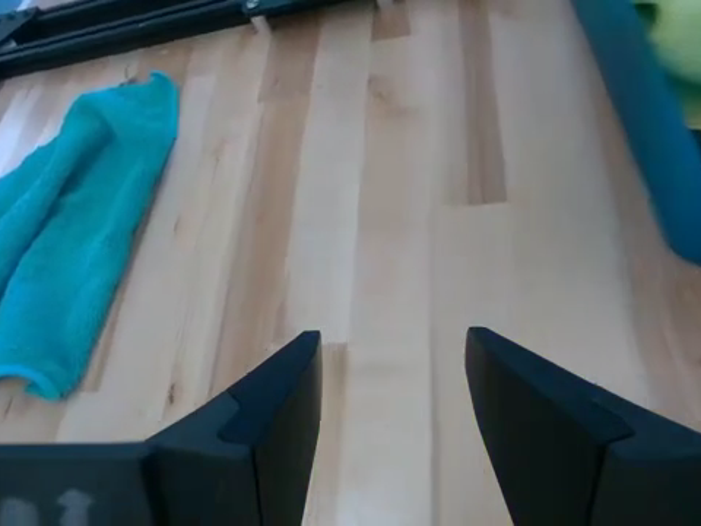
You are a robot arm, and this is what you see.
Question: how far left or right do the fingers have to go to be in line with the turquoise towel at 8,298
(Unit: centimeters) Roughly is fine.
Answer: Left 24 cm

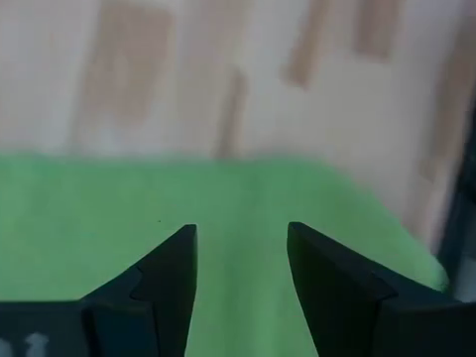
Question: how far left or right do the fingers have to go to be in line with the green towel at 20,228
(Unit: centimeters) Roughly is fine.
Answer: Left 13 cm

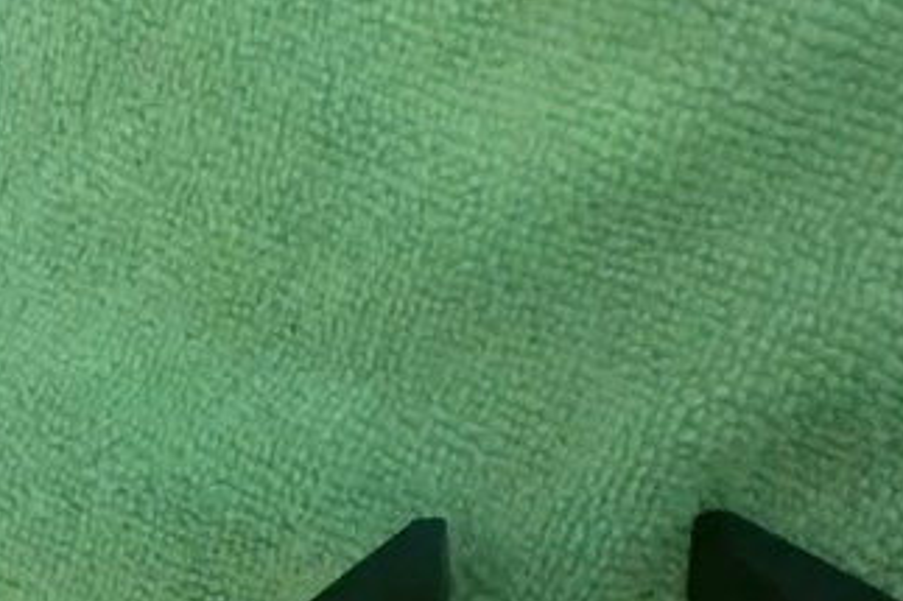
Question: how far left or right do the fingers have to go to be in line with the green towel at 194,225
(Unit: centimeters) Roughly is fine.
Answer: Left 5 cm

